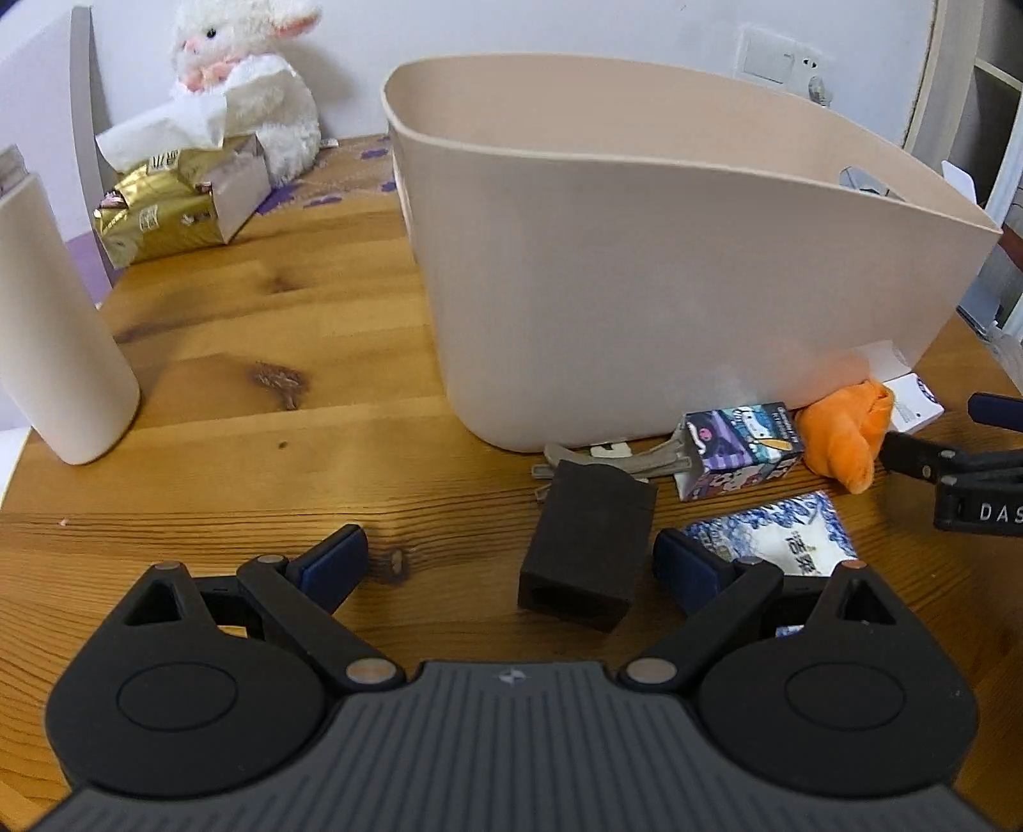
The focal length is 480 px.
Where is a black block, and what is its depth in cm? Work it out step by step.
Location: (584, 561)
Edge pixels: (537, 527), (644, 561)
Apparent size = sqrt((644 - 537)^2 + (561 - 527)^2) = 112 px
True size: about 3.1 cm
Depth = focal length * true size / apparent size = 480 * 3.1 / 112 = 13.3 cm
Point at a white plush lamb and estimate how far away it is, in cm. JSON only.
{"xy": [211, 62], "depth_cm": 26.5}
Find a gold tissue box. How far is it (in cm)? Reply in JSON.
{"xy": [183, 200], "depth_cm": 26.3}
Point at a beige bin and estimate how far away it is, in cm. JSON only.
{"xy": [637, 246], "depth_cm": 10.1}
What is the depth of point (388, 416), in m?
0.19
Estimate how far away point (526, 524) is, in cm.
16.3
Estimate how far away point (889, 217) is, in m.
0.10
